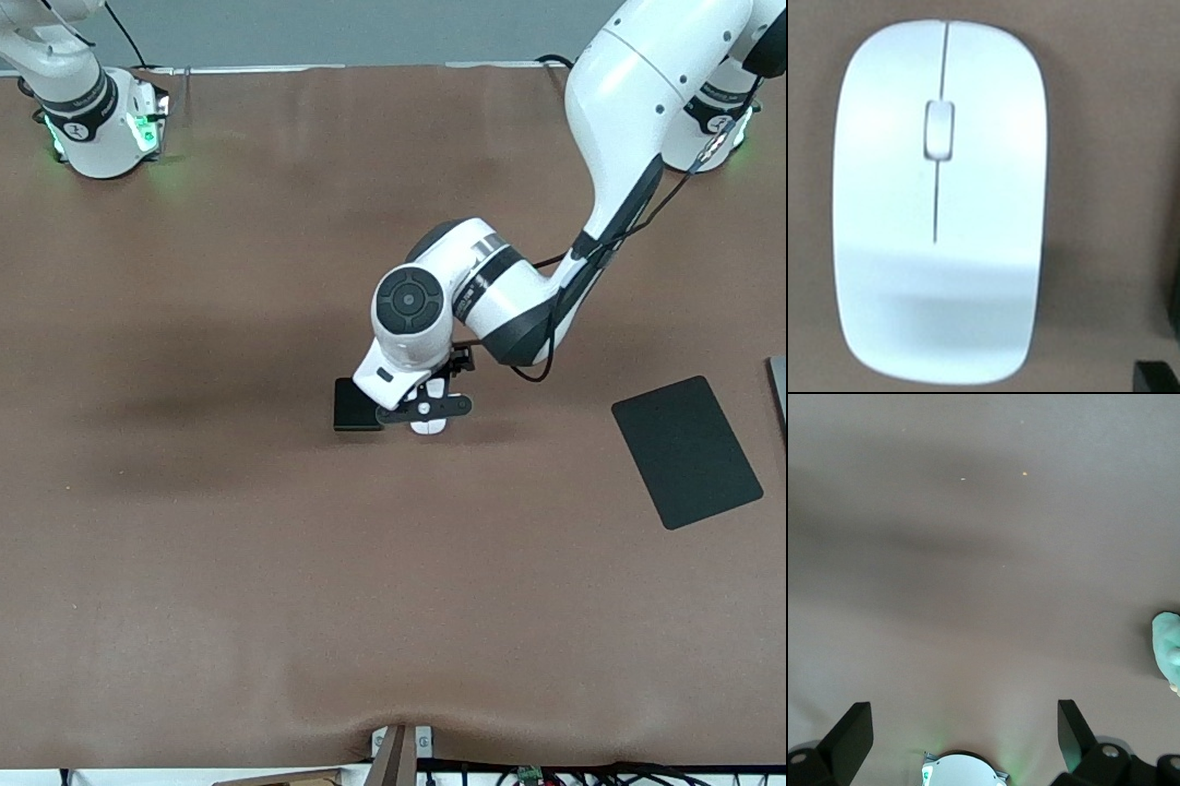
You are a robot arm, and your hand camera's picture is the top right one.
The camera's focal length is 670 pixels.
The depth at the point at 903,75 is 7 inches.
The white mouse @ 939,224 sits 7 inches from the camera.
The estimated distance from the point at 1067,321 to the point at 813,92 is 4 inches.
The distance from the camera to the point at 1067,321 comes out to 8 inches.
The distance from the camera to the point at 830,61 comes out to 7 inches.
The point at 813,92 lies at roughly 8 inches from the camera.
